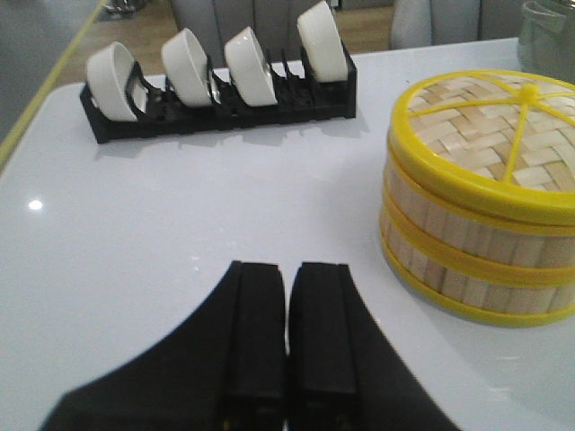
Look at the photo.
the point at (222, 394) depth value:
6.9 centimeters.
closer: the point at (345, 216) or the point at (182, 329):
The point at (182, 329).
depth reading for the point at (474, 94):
40.7 centimeters.
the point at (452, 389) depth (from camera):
36.3 centimeters.
